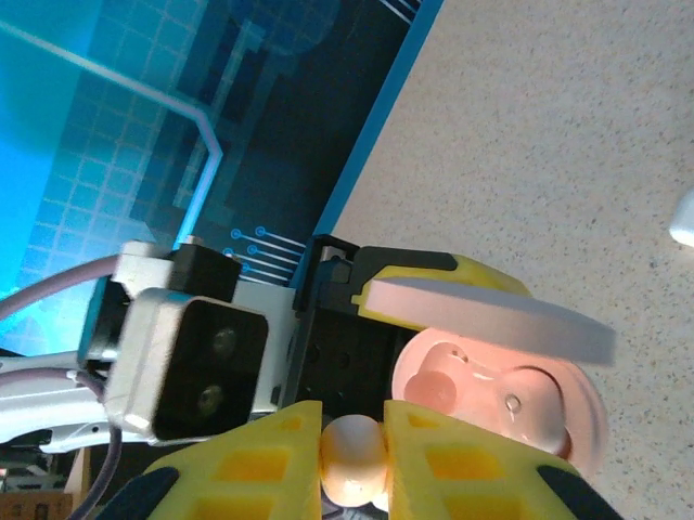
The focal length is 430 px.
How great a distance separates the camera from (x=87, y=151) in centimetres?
59.0

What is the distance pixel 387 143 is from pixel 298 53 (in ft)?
0.649

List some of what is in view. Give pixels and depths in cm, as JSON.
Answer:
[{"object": "pink earbud", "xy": [354, 457], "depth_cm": 8.1}]

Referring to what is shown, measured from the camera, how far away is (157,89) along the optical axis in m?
0.598

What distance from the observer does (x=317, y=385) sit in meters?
0.166

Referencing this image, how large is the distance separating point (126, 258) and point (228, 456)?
109mm

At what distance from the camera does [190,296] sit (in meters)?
0.124

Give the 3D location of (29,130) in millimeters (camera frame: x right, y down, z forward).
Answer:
(-420, -176, 553)

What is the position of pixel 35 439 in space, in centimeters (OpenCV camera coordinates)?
(-27.4, 15.3, 36.7)

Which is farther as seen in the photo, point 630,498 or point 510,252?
point 510,252

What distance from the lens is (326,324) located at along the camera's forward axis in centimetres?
16.9

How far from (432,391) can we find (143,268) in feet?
0.345

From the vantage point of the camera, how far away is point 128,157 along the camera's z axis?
617 millimetres

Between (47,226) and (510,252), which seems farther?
(47,226)

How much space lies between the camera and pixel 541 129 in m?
0.451

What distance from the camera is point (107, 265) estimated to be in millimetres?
164

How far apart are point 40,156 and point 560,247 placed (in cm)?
65.3

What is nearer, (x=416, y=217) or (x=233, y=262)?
(x=233, y=262)
